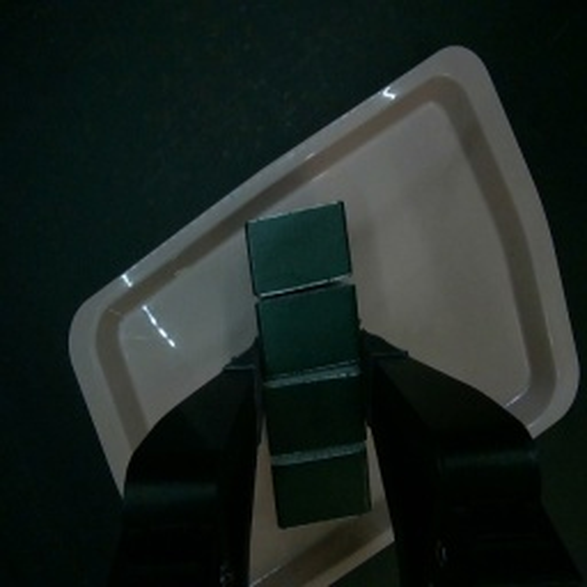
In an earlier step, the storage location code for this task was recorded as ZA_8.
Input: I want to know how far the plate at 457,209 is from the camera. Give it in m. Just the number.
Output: 0.173
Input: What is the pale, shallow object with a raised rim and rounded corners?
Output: A tray
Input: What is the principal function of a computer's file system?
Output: A file system organises how data is stored on and retrieved from a storage device.
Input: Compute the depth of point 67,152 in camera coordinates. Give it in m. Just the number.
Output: 0.174
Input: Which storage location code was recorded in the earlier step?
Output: The recorded storage location code was ZA_8.
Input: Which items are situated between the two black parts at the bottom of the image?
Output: A row of green blocks is situated between the two black parts.
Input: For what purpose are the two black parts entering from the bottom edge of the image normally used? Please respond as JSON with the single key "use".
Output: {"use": "gripping and holding objects"}
